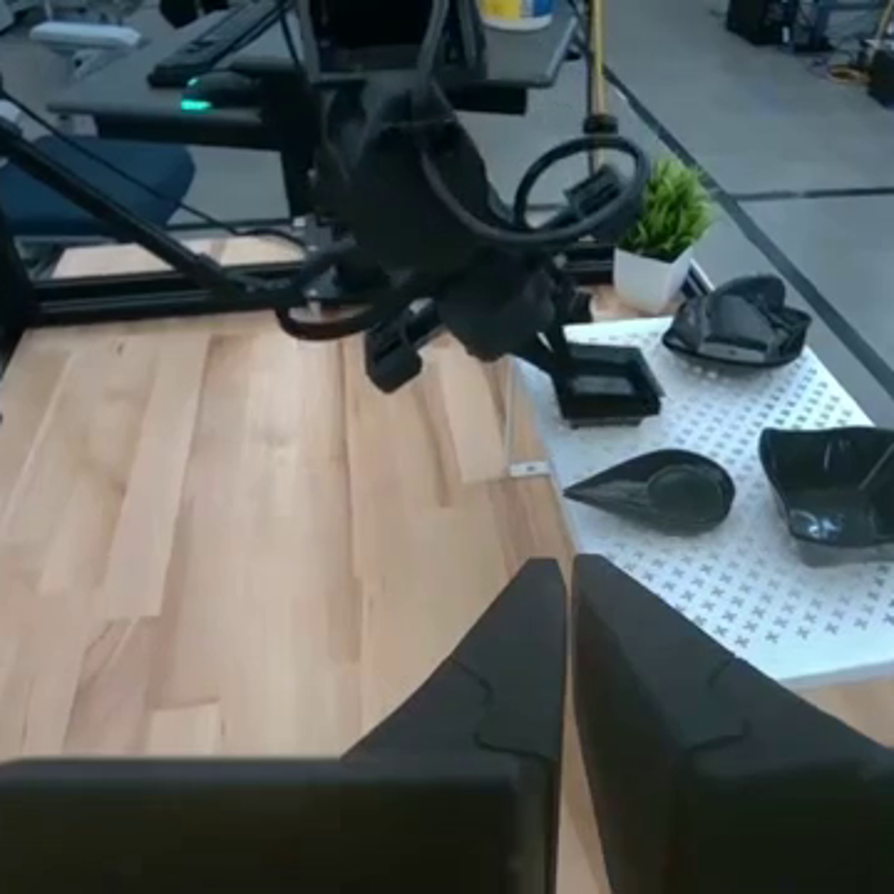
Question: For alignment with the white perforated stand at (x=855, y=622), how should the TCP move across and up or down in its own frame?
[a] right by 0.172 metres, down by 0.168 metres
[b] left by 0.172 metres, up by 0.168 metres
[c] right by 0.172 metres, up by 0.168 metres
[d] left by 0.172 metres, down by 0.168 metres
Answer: a

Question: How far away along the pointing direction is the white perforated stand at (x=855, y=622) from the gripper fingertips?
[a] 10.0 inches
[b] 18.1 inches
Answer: a

